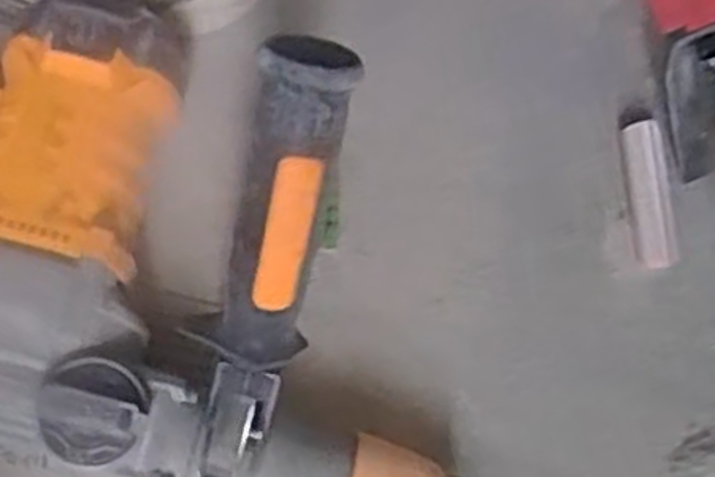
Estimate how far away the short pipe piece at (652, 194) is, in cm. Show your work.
Edge pixels: (640, 116), (658, 272)
Real span ~ 8.3 cm
Apparent span = sqrt((658 - 640)**2 + (272 - 116)**2) = 157 px
Focal length ~ 1020 px
Distance = focal length * real span / apparent span = 1020 * 8.3 / 157 = 53.9 cm
